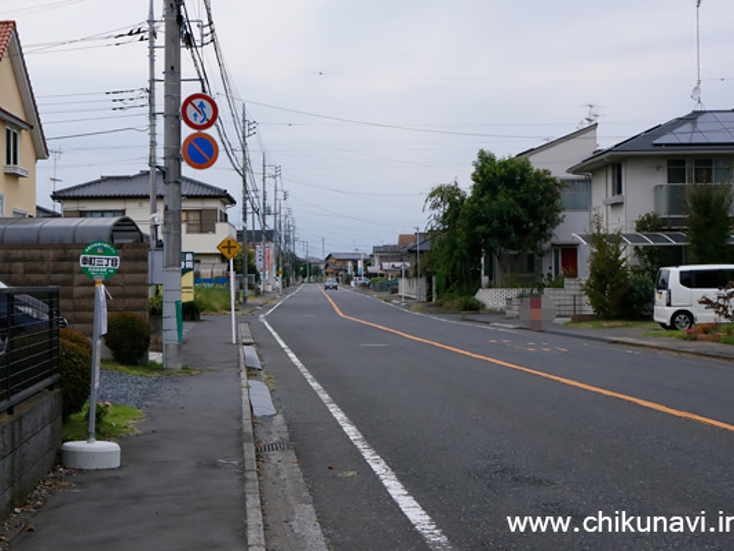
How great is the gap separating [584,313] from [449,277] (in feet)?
54.9

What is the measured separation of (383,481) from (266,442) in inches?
92.5

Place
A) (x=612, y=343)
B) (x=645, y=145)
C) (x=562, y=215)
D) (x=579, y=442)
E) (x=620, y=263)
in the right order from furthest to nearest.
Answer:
(x=562, y=215) → (x=645, y=145) → (x=620, y=263) → (x=612, y=343) → (x=579, y=442)

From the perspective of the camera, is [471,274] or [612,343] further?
[471,274]

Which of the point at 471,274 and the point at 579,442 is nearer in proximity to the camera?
the point at 579,442

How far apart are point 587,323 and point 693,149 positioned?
10.3 m

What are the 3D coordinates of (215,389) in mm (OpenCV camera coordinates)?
(-2394, 1796, 12971)

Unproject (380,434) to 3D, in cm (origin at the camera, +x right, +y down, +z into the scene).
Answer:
(16, 180, 930)

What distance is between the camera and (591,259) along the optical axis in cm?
2909

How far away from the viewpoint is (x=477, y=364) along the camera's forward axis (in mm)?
16272

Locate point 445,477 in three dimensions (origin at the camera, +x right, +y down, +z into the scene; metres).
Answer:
(0.69, 1.77, 7.21)

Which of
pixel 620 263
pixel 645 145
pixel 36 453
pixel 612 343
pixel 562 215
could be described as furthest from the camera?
pixel 562 215

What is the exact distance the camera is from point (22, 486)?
5991mm

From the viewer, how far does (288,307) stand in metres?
49.4

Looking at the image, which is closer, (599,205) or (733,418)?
(733,418)

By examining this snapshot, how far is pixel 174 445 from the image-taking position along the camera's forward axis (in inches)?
333

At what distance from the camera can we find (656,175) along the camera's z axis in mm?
34512

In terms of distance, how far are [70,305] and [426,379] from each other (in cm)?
802

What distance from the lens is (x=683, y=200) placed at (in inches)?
1292

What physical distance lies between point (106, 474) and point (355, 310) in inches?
1494

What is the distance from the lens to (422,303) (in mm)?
53673

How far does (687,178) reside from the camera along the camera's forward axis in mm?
33976

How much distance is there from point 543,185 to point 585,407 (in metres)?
31.1
